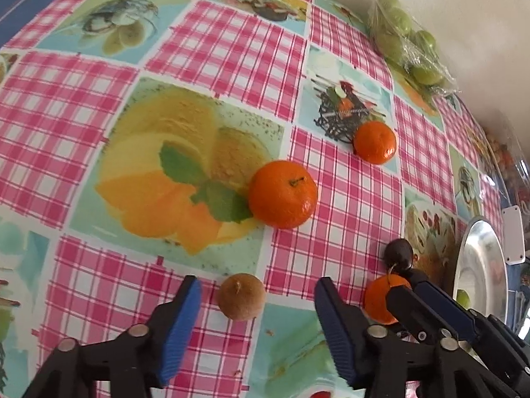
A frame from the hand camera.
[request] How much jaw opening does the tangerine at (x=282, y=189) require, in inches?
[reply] I'd say 1.5 in.
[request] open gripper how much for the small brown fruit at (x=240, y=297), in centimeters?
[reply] Probably around 2.5 cm.
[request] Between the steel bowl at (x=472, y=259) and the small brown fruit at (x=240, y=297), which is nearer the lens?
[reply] Looks like the small brown fruit.
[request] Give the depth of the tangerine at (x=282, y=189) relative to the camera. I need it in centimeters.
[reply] That's 13.2 cm.
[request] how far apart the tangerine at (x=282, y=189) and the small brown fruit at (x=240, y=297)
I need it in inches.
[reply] Approximately 2.3 in.
